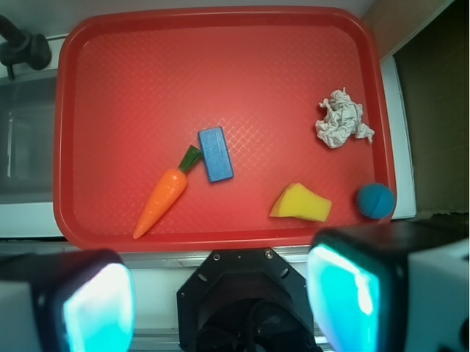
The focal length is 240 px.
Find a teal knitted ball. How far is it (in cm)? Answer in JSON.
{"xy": [376, 200], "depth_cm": 27.7}
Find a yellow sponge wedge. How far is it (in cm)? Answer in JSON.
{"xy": [301, 204], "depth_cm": 28.3}
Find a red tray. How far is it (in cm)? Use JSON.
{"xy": [131, 72], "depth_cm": 31.2}
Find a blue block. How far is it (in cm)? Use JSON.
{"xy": [217, 153], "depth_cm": 29.2}
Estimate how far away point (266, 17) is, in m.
0.31
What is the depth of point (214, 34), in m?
0.32
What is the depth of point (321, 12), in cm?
30.7
